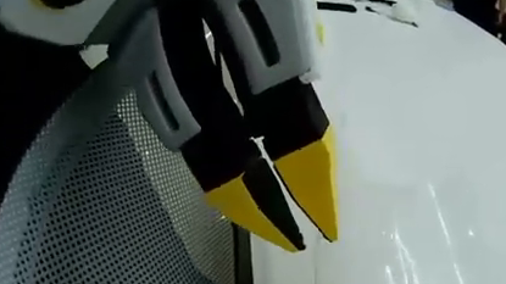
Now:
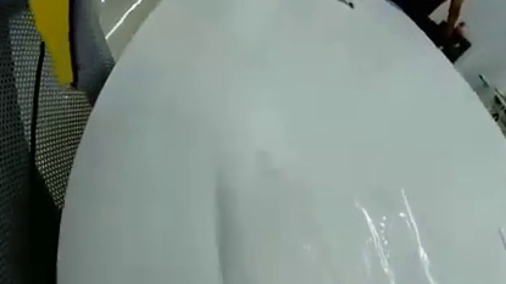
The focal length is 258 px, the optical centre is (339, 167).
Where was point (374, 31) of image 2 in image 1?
[443, 45]
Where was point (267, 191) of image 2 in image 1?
[417, 227]
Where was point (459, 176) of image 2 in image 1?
out of view
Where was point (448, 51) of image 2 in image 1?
out of view
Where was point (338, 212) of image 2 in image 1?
[470, 231]
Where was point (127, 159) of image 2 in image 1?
[299, 225]
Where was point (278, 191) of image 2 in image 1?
[425, 225]
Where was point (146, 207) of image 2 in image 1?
[330, 261]
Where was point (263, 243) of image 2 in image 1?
[424, 267]
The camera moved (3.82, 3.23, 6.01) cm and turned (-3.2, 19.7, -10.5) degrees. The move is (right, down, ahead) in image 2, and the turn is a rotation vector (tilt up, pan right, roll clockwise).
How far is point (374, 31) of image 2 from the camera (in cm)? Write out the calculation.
Match in image 1: (443, 45)
Lens distortion: too large to triangulate
Depth by eye: about 66.7 cm
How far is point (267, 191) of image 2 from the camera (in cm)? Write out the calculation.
Match in image 1: (417, 227)
Lens distortion: too large to triangulate
Depth by eye: about 19.9 cm
